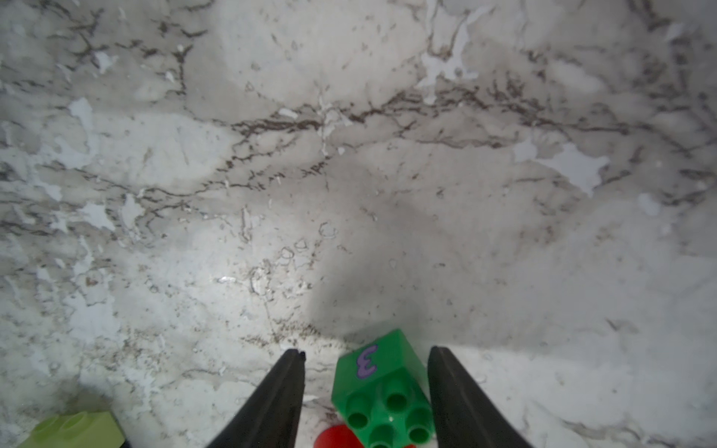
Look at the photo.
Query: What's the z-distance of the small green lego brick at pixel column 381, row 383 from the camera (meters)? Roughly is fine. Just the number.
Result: 0.08
